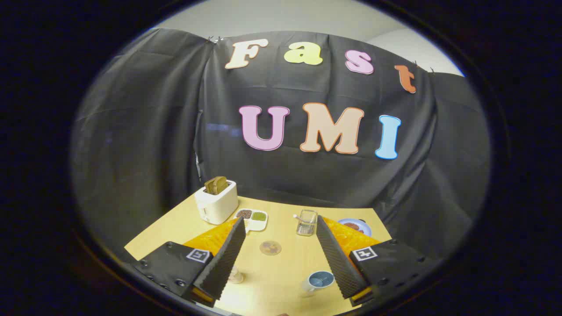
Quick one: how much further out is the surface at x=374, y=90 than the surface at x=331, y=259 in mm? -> 582
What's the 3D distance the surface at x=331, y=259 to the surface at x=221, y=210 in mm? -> 578
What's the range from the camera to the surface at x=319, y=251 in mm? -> 458
